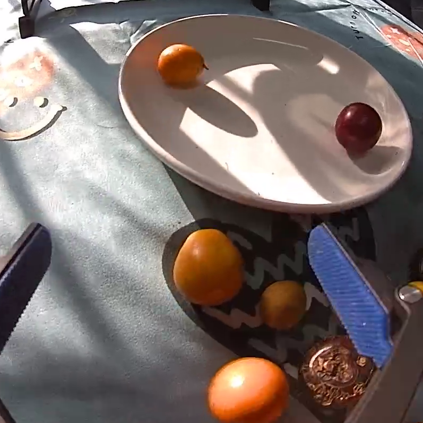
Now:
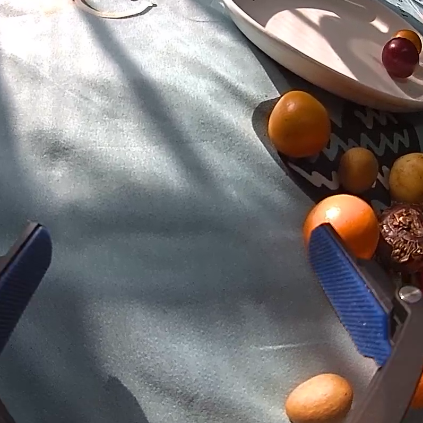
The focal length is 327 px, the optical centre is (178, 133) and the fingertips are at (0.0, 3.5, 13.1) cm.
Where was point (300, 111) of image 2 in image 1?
[207, 260]
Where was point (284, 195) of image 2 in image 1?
[195, 346]
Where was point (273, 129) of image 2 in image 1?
[175, 283]
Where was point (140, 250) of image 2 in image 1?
[58, 412]
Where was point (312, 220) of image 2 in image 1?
[218, 384]
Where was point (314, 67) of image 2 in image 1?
[233, 191]
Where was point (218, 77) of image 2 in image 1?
[124, 209]
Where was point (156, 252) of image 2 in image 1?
[72, 413]
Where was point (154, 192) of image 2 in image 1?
[65, 359]
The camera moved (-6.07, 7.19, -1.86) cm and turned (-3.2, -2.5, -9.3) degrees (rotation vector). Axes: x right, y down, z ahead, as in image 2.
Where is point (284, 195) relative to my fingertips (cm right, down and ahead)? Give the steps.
Same point in image 1: (195, 346)
Lens distortion: too large to triangulate
Depth by eye ~ 17.3 cm
Right of the camera ~ 5.9 cm
Down from the camera ~ 3.5 cm
From the fingertips = (right, down, depth) - fingertips = (5.9, 3.5, 17.3) - (0.0, 3.5, 13.1) = (5.9, 0.0, 4.2) cm
Between the fingers? no
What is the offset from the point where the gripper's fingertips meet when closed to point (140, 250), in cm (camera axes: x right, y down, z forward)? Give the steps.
Same point in image 1: (58, 412)
Lens distortion: too large to triangulate
Depth by eye ~ 14.3 cm
Right of the camera ~ -1.7 cm
Down from the camera ~ 5.4 cm
From the fingertips = (right, down, depth) - fingertips = (-1.7, 5.4, 14.3) - (0.0, 3.5, 13.1) = (-1.7, 1.9, 1.2) cm
Between the fingers? no
